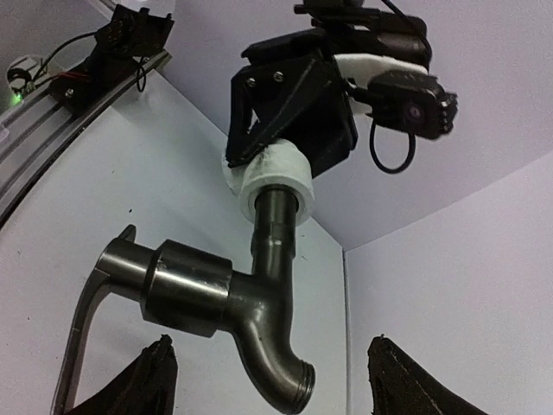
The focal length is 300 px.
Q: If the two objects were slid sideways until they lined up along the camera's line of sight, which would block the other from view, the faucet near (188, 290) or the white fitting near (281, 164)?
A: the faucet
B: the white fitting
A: A
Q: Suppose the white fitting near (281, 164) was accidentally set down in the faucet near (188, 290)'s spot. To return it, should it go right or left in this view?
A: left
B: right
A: B
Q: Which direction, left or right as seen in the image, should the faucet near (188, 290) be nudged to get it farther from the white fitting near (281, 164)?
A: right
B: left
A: B
